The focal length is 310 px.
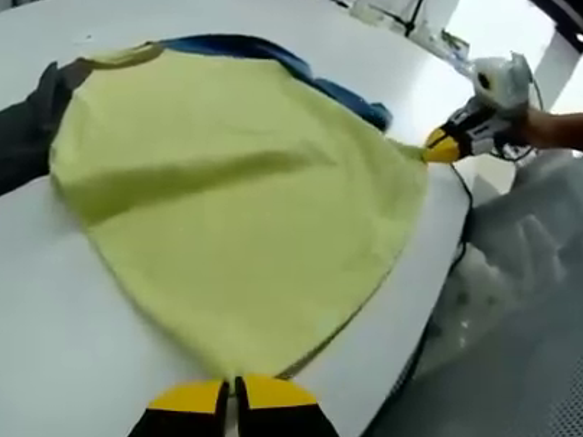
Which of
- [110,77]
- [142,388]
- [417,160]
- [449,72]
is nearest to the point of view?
[142,388]

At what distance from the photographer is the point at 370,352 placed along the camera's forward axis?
186 millimetres

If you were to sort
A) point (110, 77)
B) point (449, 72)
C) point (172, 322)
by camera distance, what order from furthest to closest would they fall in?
point (449, 72)
point (110, 77)
point (172, 322)

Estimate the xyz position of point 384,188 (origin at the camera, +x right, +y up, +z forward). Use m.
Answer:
(0.095, 0.031, 0.300)

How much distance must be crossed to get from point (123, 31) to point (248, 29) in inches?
10.26

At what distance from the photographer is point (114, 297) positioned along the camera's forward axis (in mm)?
147

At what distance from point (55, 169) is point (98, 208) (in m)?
0.052

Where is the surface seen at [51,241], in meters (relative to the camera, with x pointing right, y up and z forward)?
(-0.150, -0.013, 0.149)

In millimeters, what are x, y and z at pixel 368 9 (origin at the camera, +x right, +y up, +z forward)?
(536, 1256, 1510)

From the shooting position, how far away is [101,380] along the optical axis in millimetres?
117

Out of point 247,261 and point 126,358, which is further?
point 247,261

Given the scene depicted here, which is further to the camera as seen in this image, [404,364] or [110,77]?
[110,77]

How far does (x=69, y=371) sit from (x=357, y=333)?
0.175 meters

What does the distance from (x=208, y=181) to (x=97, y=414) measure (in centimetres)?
17.3

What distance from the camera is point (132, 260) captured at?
16.3 centimetres

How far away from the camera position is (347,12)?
58.00 inches

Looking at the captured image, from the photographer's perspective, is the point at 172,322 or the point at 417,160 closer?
the point at 172,322

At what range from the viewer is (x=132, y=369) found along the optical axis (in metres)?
0.127

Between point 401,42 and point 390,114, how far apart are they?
125.9 centimetres

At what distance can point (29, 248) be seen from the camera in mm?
140

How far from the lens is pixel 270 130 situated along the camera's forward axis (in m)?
0.292

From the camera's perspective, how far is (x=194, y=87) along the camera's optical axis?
31.3 centimetres

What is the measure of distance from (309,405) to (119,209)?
0.553 feet
